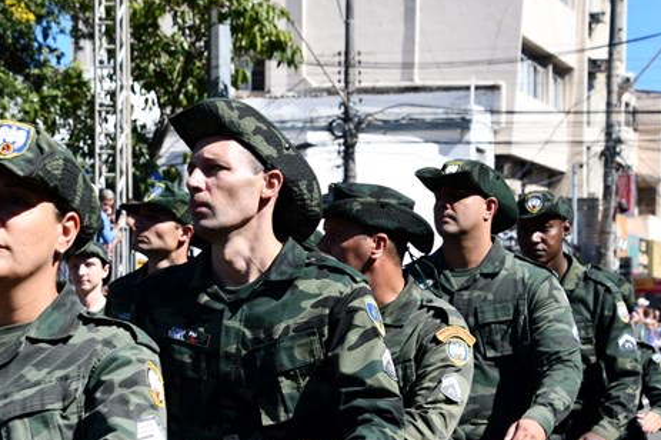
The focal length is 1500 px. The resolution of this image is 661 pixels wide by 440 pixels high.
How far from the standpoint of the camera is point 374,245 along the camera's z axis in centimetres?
532

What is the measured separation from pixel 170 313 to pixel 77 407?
3.94 ft

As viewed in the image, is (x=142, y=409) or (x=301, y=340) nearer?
(x=142, y=409)

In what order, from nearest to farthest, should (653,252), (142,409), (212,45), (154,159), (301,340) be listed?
(142,409) → (301,340) → (212,45) → (154,159) → (653,252)

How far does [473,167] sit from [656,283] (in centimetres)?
5692

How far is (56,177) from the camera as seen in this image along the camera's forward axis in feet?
10.1

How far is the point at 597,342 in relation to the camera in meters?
7.23

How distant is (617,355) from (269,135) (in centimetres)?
342

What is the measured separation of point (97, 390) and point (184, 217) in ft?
14.2

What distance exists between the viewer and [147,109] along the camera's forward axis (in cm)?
2465

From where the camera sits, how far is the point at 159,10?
23098mm

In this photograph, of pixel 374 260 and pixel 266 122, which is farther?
pixel 374 260

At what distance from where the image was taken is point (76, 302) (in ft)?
10.4

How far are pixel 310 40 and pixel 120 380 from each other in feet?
139

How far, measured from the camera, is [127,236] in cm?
1547

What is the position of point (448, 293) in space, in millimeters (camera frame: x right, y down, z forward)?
(483, 300, 6146)

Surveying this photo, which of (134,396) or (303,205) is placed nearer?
(134,396)

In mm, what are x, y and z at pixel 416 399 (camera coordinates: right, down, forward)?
(284, 594, 4971)

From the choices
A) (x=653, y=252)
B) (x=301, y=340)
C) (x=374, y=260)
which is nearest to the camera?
(x=301, y=340)

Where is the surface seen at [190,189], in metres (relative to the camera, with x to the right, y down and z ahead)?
(-0.39, -0.09, 4.13)

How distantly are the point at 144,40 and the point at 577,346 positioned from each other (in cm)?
1789

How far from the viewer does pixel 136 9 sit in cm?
2295

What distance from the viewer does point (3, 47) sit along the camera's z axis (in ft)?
71.3
